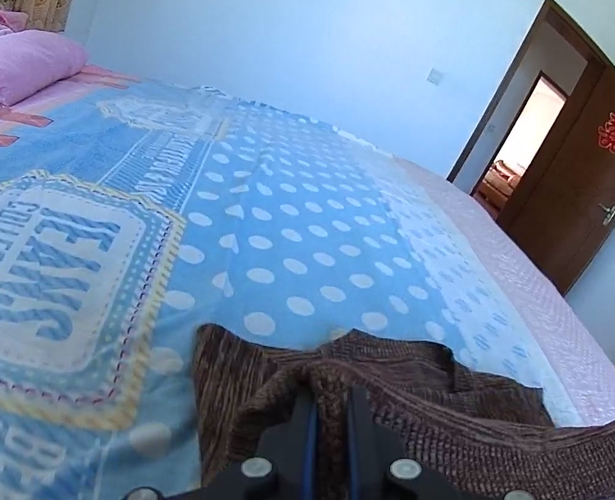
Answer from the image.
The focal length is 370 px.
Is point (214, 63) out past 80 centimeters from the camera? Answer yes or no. yes
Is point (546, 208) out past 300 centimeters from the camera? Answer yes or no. no
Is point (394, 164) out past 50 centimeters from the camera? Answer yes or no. yes
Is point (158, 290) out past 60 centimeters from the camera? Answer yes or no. no
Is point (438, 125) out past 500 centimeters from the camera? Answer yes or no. no
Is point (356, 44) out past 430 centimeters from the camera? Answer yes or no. no
